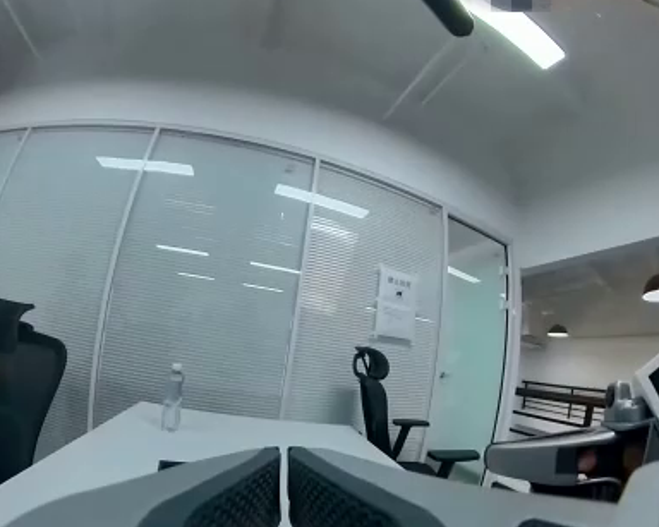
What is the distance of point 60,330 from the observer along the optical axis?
0.933 meters

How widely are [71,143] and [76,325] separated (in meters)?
1.288

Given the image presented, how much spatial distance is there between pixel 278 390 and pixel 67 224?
163.9 cm

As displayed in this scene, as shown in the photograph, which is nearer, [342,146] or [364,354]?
[364,354]

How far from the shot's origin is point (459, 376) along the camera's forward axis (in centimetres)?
183.6

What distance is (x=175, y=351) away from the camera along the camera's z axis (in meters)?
1.158

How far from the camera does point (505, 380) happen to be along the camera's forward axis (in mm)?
2023

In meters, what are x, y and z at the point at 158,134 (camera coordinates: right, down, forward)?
(-1.075, -0.922, 1.478)

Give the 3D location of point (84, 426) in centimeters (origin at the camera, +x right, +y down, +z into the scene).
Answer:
(-132.5, 83.0, 83.0)

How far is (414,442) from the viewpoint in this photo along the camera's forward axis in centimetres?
151.3

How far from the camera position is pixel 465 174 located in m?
2.437

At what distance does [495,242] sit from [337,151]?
170.0 centimetres

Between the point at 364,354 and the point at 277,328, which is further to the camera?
the point at 277,328

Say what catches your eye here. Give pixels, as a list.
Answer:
- clear bottle (172, 395)

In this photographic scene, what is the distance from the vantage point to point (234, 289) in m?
1.373

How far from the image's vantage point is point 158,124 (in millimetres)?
1485

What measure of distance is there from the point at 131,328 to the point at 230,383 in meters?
0.634

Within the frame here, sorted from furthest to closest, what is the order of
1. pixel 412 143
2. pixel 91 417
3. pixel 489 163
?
pixel 489 163 → pixel 412 143 → pixel 91 417
